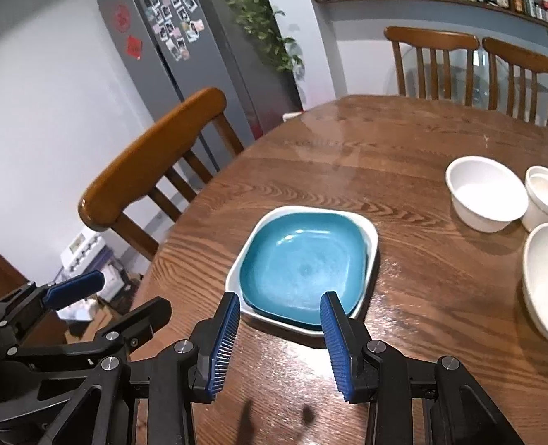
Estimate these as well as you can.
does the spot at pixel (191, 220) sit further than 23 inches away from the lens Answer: no
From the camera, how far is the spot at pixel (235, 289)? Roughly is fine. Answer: around 11 inches
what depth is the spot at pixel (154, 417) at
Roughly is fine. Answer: around 2 inches
